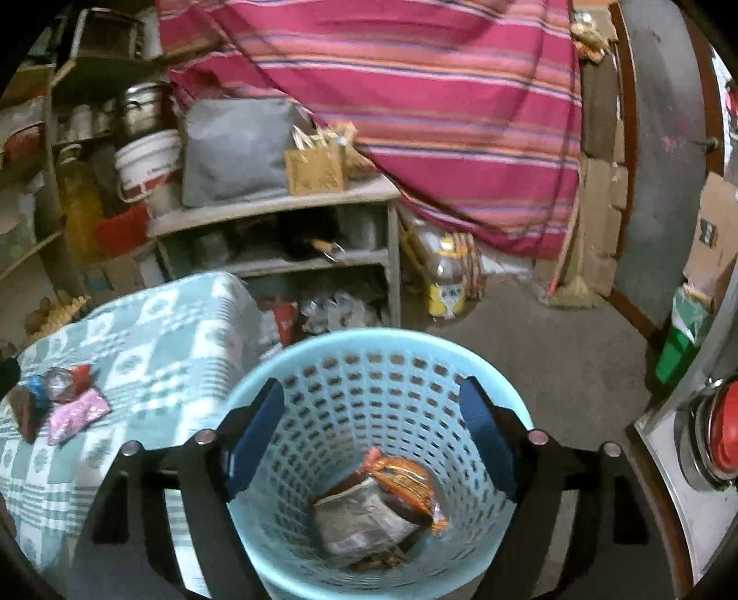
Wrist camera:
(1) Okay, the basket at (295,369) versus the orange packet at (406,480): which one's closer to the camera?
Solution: The basket
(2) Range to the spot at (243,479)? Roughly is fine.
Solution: Around 68mm
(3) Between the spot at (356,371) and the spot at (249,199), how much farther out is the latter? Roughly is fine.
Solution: Around 451mm
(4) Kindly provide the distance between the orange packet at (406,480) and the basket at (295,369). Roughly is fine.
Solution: Around 219mm
